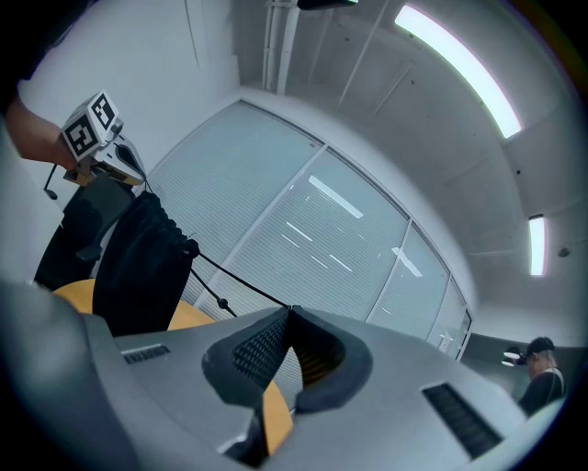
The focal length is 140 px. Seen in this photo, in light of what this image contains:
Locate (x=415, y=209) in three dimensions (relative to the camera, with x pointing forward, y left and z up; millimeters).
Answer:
(1195, -1316, 309)

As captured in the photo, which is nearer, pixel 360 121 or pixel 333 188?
pixel 333 188

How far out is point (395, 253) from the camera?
3.451 feet

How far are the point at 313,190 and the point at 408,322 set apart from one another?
1.503 meters

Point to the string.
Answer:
(244,282)

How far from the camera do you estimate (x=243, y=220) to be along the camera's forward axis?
89.7 cm

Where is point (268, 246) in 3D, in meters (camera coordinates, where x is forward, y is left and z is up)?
(0.895, 0.162, -0.053)

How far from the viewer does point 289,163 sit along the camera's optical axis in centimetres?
102.2

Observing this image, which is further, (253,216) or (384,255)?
(384,255)

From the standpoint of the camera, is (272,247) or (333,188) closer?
(272,247)

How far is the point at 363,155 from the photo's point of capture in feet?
3.821

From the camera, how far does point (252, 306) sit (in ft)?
2.680

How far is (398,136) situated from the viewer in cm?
111.7

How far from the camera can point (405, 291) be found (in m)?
1.017

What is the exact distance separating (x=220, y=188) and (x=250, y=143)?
1.522 feet

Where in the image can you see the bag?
(139, 268)

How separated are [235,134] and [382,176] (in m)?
1.425

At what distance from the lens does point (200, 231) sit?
839mm

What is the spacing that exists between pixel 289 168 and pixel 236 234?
634 mm
